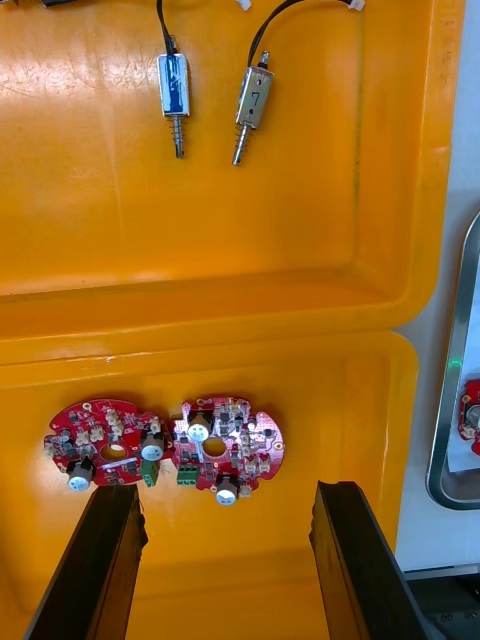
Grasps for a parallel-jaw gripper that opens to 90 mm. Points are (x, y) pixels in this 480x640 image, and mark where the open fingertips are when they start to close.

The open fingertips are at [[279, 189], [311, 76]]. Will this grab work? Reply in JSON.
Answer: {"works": false, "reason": "misses"}

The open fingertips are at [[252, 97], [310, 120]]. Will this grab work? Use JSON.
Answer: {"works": false, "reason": "finger_hits_object"}

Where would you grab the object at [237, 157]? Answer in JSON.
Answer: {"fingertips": [[216, 113], [276, 126]]}

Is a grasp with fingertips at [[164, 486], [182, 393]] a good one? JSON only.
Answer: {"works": true}

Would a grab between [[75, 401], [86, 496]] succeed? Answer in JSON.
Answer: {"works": false, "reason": "off_balance"}

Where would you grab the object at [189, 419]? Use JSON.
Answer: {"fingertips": [[166, 395], [166, 485]]}

